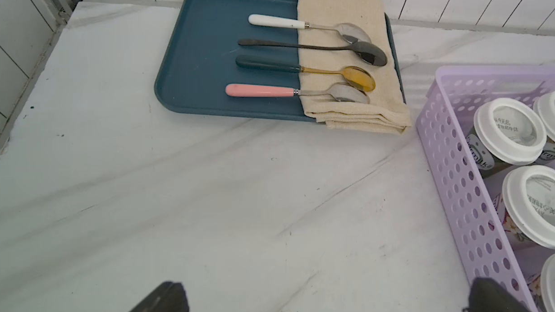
How far is the lilac basket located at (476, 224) in front of your fingers, counting only the gripper's forward direction? 14.7 cm
Robot, how far are your fingertips from the dark blue tray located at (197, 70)? 34.7 cm
The gripper tips — how far from the cup located at (506, 137)? 27.3 cm
the move, not forward, that aims the claw at the beige cloth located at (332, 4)? 2.5 cm to the right; 2.6 cm up
Is the lilac basket located on the left relative to the gripper in this image? Yes or no? no
How far is the beige cloth in front of your fingers, counting only the gripper's forward direction? 42.5 cm
